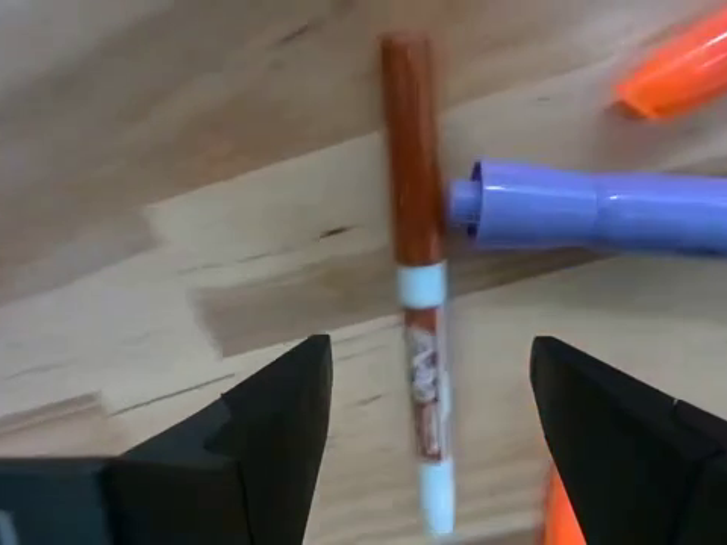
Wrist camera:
Input: Switching this landscape shot to portrait by rotating it 90 degrees to the right, is the thick purple marker at (665, 217) below or above the slim brown-capped white marker at (417, 348)?
Output: Below
Input: Is 'go left' good advice for getting the gripper to the thick purple marker at (665, 217), judging by the camera view?
Output: No
